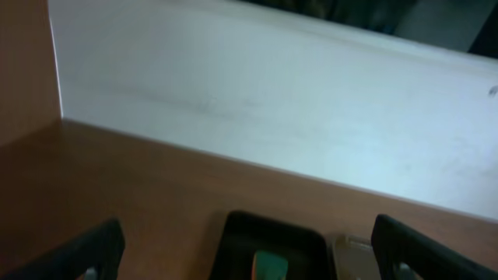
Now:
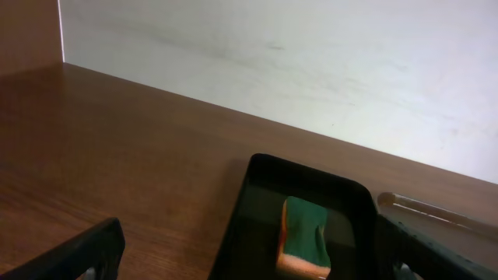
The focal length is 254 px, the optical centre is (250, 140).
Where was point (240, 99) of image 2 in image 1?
[223, 146]
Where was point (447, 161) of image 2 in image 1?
[406, 194]
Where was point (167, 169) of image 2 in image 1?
[159, 228]
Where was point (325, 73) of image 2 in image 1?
[295, 124]
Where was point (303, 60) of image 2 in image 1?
[276, 114]
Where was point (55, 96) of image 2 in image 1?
[60, 158]
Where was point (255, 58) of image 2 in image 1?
[234, 113]
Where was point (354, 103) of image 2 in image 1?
[322, 148]
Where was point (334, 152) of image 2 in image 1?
[306, 192]
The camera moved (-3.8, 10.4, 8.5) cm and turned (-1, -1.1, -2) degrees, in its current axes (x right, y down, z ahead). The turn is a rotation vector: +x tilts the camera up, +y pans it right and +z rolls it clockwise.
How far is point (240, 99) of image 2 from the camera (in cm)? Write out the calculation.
In image 1: (223, 146)
Lens distortion: small
Without the rotation = (223, 146) rotated by (1, 1.1, 2) degrees = (228, 141)
Disparity in y = 141 - 99 = 42 px
Pixels from centre = 141 - 140 = 1 px
Depth = (focal length × move down - pixels from centre × move ahead) / disparity = (254 × 10.4 - 1 × 8.5) / 42 = (2641.6 - 8.5) / 42 = 2633.1 / 42 = 62.7 cm
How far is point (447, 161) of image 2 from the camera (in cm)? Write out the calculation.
In image 1: (406, 194)
Lens distortion: small
Without the rotation = (406, 194) rotated by (1, 1.1, 2) degrees = (410, 196)
Disparity in x = 410 - 447 = -37 px
Pixels from centre = 410 - 250 = 160 px
Depth = (focal length × move right - pixels from centre × move ahead) / disparity = (254 × (-3.8) - 160 × 8.5) / (-37) = (-965.2 - 1360) / (-37) = -2325.2 / (-37) = 62.8 cm
